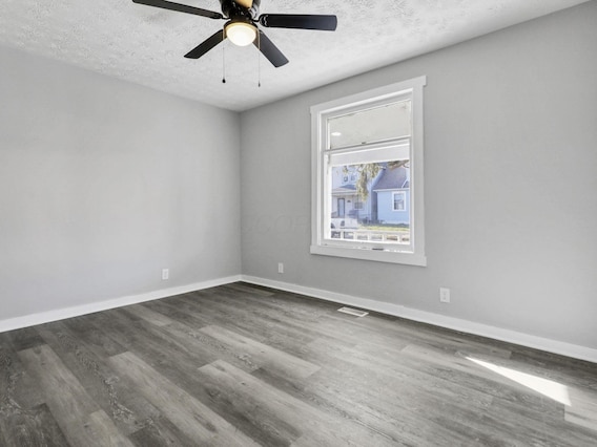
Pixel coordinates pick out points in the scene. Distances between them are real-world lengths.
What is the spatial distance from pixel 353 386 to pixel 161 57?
3441 mm

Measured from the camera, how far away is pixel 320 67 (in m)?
3.41

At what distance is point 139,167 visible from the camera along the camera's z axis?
12.8 feet

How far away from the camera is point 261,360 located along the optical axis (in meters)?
2.36

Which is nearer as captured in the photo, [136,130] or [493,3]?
[493,3]

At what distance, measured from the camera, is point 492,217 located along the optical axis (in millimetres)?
2723

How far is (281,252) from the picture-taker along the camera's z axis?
4.49 metres

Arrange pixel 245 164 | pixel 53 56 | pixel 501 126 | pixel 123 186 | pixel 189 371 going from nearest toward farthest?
pixel 189 371
pixel 501 126
pixel 53 56
pixel 123 186
pixel 245 164

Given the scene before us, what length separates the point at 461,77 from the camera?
2876 mm

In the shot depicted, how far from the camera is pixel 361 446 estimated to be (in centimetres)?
148

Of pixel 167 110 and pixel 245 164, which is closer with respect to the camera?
pixel 167 110

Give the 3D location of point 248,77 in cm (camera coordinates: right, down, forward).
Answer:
(-58, -170, 365)

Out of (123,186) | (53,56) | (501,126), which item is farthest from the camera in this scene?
(123,186)

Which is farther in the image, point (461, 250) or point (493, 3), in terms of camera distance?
point (461, 250)

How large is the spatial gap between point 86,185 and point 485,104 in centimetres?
408

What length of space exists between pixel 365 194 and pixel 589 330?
2.28 m

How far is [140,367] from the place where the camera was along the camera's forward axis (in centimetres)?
226

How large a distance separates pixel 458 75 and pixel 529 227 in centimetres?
151

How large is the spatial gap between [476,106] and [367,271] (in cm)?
195

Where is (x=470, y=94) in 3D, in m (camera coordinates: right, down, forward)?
(1.56, -1.17, 2.83)

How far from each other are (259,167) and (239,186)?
1.69 ft

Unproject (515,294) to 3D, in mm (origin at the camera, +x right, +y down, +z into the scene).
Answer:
(1820, 595, 2610)

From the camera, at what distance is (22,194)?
3.08m
